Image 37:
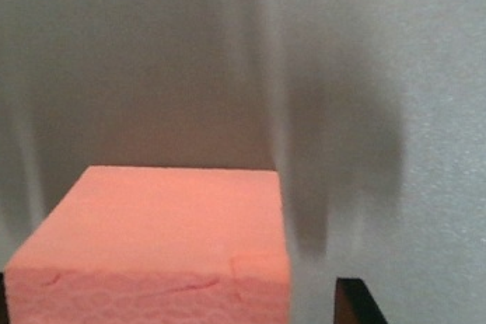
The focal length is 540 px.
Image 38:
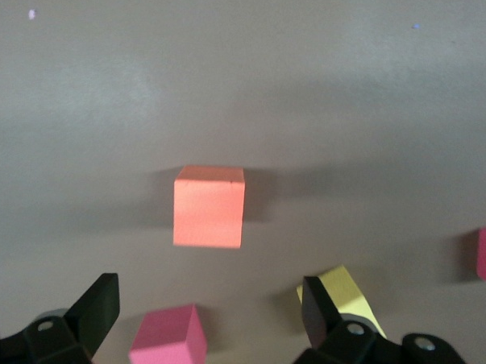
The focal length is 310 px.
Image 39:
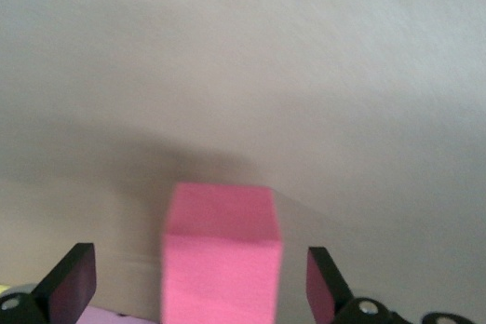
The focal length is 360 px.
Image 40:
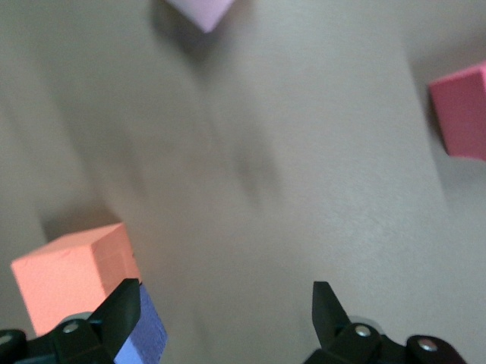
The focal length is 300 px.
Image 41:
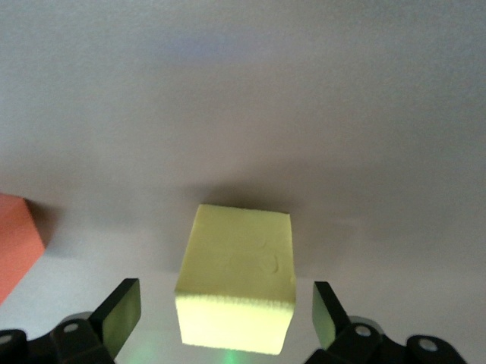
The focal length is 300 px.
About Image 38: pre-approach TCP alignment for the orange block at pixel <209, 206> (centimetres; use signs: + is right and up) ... [-0.8, 2.5]
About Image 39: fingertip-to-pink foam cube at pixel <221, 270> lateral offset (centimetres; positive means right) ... 0.9
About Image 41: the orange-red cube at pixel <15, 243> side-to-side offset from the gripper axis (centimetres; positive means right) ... -15.2
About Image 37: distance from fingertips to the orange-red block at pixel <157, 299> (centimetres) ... 5.9
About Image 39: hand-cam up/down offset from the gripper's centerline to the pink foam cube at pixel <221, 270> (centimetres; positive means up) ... -0.4
